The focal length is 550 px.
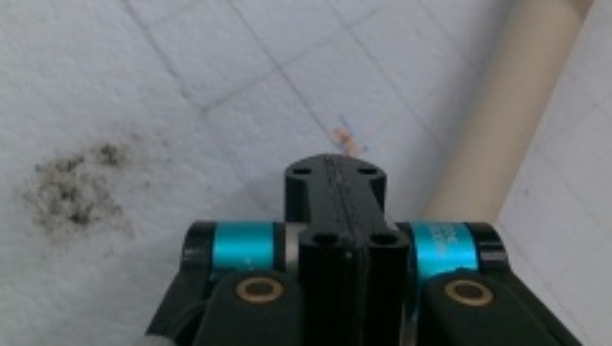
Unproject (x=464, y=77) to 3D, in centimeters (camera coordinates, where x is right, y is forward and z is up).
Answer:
(3.6, 12.9, 2.2)

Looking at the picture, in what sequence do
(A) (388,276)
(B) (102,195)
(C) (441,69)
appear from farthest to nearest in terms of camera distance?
(C) (441,69), (B) (102,195), (A) (388,276)

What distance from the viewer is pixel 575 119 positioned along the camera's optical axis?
0.131 m

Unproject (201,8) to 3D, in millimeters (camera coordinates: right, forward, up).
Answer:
(-24, 124, 37)

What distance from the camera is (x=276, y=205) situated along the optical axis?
114mm

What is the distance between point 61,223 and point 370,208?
6.2 cm

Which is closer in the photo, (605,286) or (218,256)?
(218,256)

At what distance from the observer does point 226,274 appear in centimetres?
7.7

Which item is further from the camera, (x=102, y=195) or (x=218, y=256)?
(x=102, y=195)

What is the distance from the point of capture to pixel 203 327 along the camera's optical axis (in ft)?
0.199

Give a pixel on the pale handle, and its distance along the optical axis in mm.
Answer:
[524,77], 122 mm

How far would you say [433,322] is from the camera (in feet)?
0.217

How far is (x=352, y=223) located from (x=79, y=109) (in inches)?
2.65

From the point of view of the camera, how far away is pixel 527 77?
0.122 m

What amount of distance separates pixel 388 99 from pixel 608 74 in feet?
0.183

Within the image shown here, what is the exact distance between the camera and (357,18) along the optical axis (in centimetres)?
12.9

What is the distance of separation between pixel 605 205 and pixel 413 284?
71mm

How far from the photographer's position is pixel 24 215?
0.105 m
